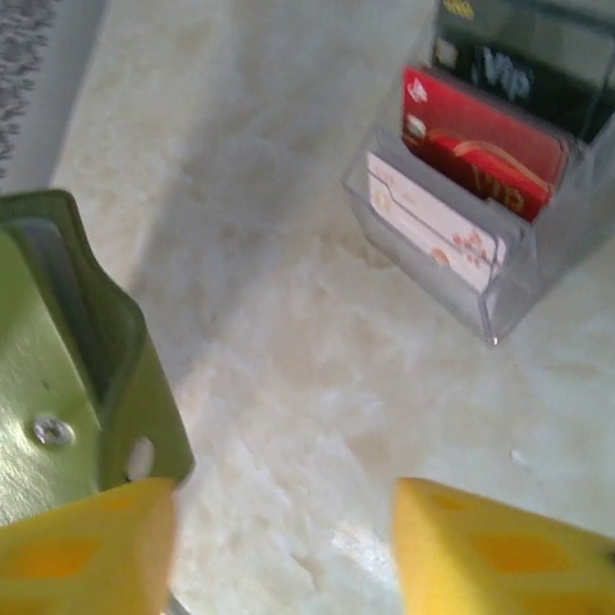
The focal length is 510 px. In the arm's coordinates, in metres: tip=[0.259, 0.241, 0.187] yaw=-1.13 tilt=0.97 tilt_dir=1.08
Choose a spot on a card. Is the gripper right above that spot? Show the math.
Card: at (505, 159)
Spot straight below the gripper: (542, 473)
Offset right in the picture ≈ 0.017 m (measured in the arm's xy plane; from this camera angle, the point appears left of the landing spot)
Offset up in the picture ≈ 0.123 m
Picture right, in the arm's axes = (cos(yaw), sin(yaw)) = (cos(-1.13), sin(-1.13)) = (0.427, -0.904)
Picture up, in the arm's axes = (-sin(yaw), cos(yaw)) = (0.904, 0.427)
Move = offset right × picture right + offset up × picture up = 0.017 × (0.427, -0.904) + 0.123 × (0.904, 0.427) = (0.118, 0.037) m
New position = tip + move = (0.259, 0.241) + (0.118, 0.037) = (0.377, 0.278) m
Distance to move = √(0.118² + 0.037²) = 0.124 m
Lined up (within 0.02 m)? 0.124 ≥ 0.02, so no
